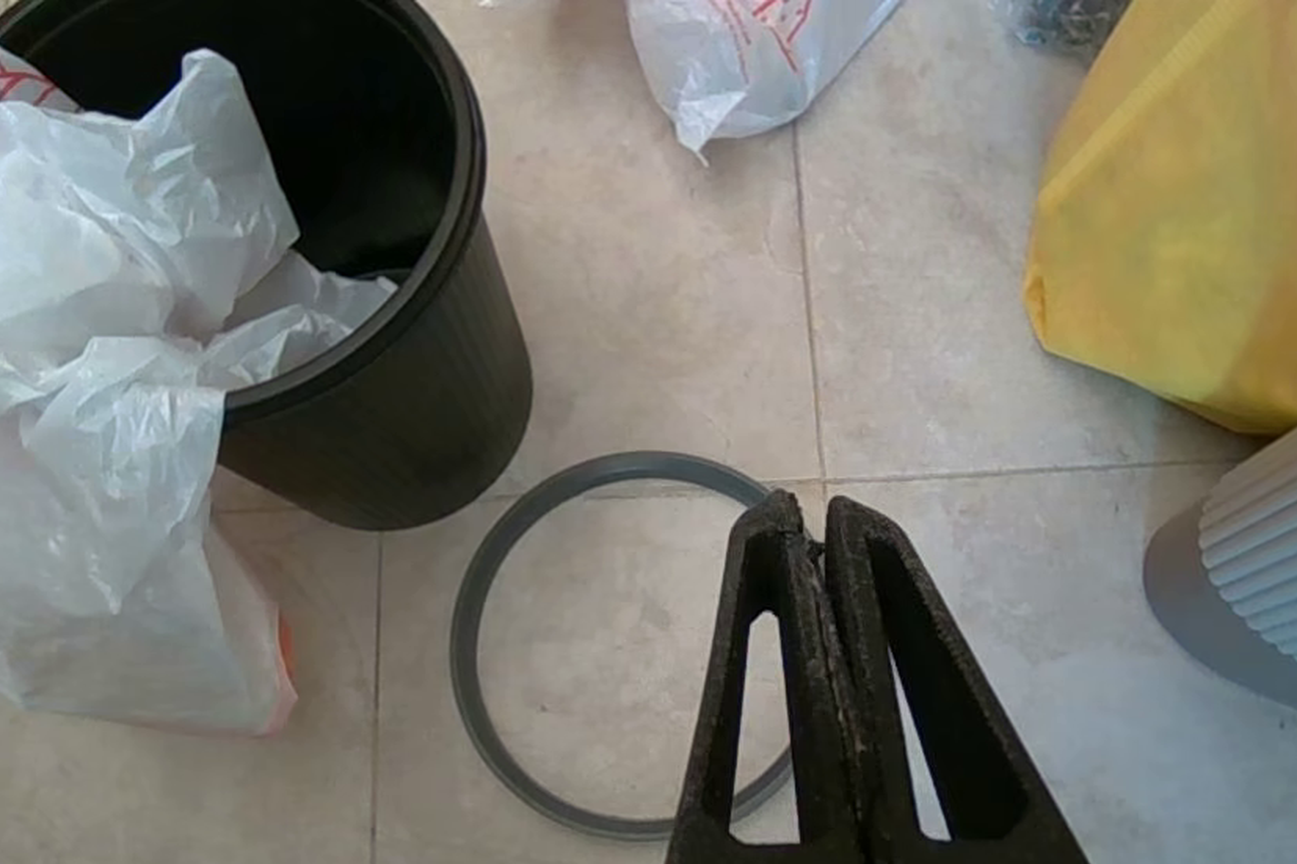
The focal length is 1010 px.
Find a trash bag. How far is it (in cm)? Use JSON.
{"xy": [79, 284], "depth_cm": 41.7}
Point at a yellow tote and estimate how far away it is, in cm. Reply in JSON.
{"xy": [1271, 240], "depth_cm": 51.4}
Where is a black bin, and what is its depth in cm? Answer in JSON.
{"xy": [378, 433], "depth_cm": 49.7}
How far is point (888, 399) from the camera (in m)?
0.68
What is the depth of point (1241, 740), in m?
0.65
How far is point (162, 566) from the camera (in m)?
0.43
